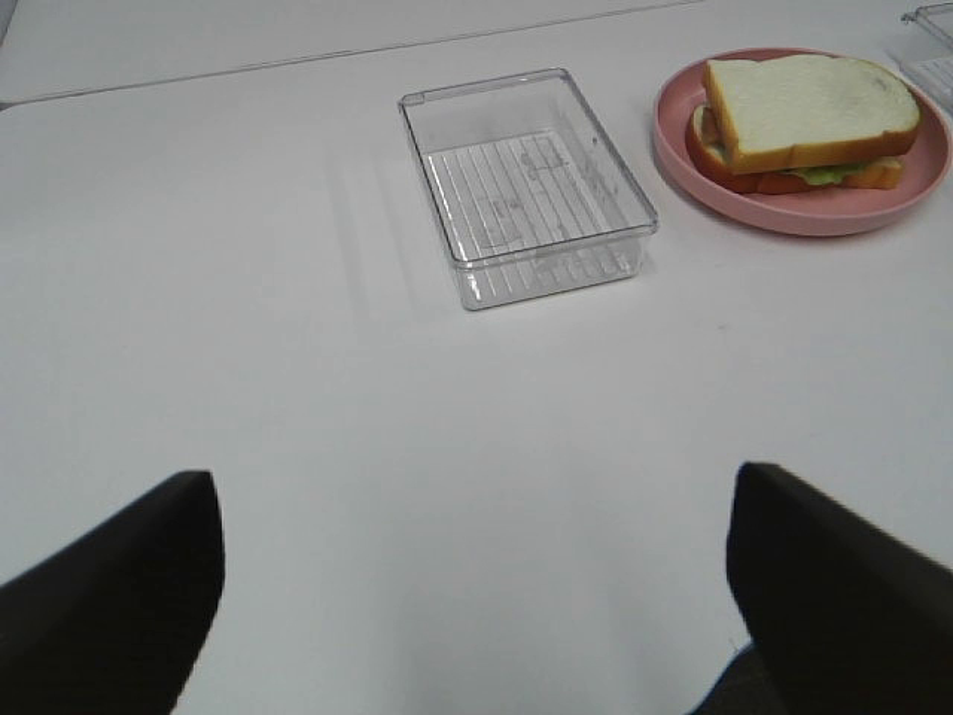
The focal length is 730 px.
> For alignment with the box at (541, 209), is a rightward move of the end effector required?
Yes
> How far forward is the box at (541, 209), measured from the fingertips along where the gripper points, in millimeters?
The box at (541, 209): 431mm.
